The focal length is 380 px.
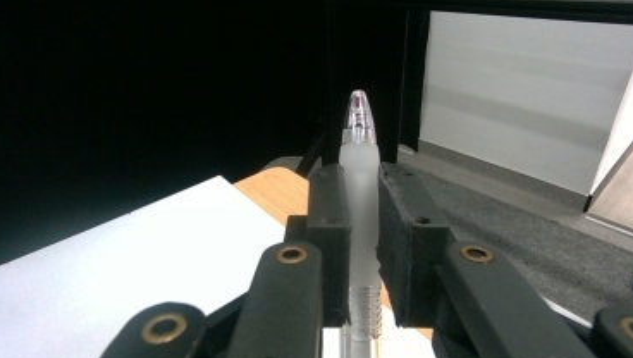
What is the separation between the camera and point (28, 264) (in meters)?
0.396

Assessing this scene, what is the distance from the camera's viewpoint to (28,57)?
756 millimetres

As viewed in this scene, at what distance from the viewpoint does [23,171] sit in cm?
80.2

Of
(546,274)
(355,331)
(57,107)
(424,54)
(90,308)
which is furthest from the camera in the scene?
(424,54)

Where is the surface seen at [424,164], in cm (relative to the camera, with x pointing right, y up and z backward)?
(51.0, 6.9, -175.6)

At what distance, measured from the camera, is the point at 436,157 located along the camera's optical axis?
1.787 m

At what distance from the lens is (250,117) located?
1179 millimetres

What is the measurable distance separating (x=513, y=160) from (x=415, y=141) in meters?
0.477

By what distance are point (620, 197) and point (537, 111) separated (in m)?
0.507

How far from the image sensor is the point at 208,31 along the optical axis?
3.265 feet

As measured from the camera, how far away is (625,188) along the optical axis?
147.5cm

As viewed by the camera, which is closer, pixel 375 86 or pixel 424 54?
pixel 375 86

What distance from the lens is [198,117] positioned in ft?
3.451

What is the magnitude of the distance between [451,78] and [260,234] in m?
1.393

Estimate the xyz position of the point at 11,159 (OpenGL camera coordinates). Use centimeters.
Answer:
(-62.6, 4.1, -78.1)

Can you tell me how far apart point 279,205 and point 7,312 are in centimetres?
28.4
